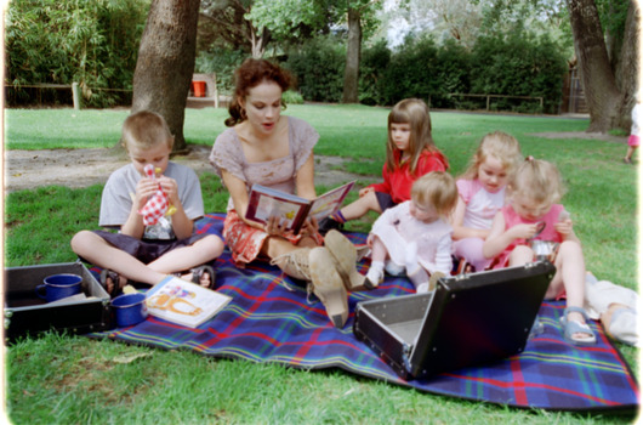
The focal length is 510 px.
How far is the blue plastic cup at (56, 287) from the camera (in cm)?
248.8
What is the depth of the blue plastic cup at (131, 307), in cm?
239.5
